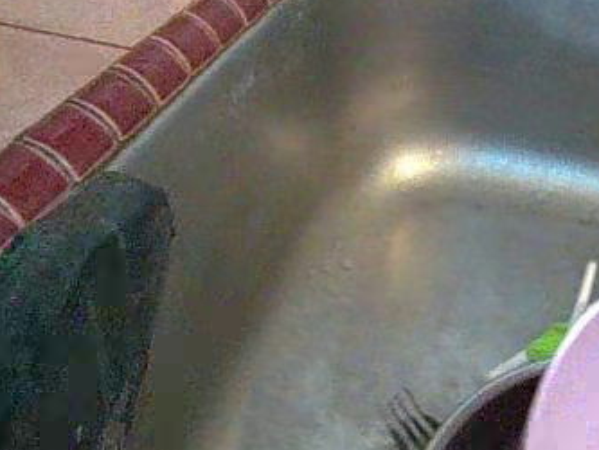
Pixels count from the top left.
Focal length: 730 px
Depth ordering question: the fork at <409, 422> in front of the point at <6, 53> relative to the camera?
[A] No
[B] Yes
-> [A]
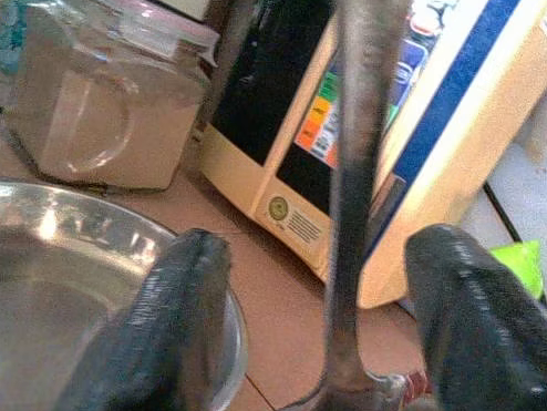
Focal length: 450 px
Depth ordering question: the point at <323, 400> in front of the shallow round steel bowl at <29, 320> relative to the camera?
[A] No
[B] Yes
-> [B]
